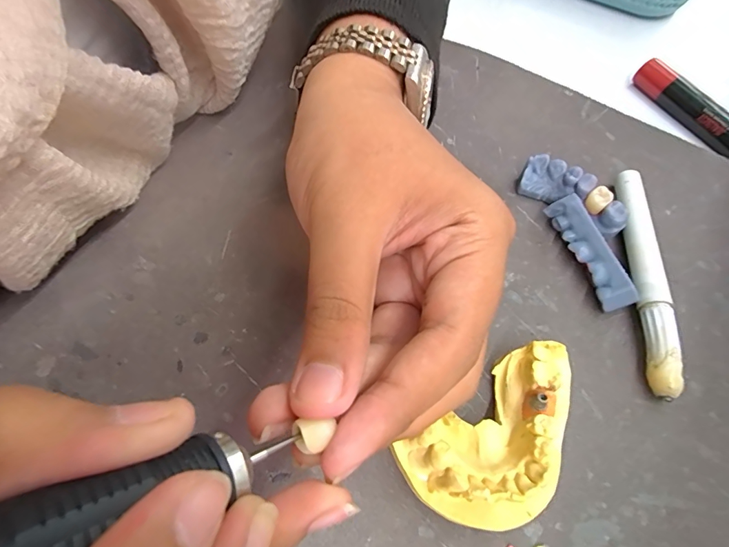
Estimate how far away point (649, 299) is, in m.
0.165
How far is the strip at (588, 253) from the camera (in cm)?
17.2
